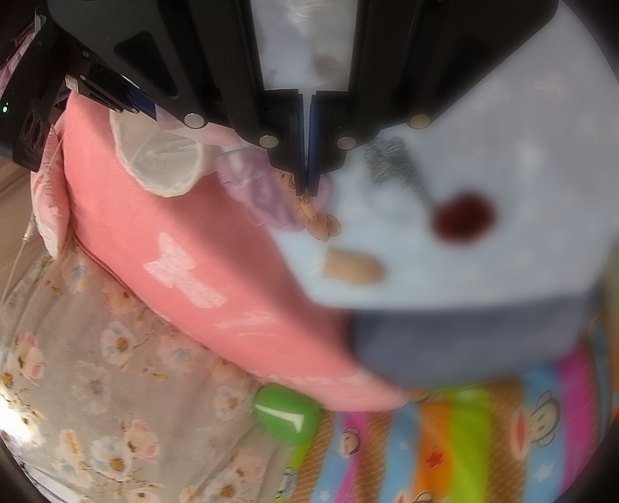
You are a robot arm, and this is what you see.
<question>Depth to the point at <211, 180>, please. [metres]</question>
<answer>0.471 m.</answer>
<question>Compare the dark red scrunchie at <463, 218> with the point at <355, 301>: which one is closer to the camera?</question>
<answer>The dark red scrunchie at <463, 218>.</answer>
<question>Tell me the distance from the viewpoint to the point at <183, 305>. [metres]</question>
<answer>0.669 m.</answer>
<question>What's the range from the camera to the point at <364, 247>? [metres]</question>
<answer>0.346 m.</answer>
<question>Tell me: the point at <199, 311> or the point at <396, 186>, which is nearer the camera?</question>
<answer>The point at <396, 186>.</answer>
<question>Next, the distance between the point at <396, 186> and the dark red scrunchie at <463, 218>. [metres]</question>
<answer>0.091 m.</answer>
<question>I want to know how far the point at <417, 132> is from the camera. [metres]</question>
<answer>0.211 m.</answer>
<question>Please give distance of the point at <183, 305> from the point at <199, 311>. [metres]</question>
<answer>0.069 m.</answer>
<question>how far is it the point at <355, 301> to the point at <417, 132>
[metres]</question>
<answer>0.326 m.</answer>
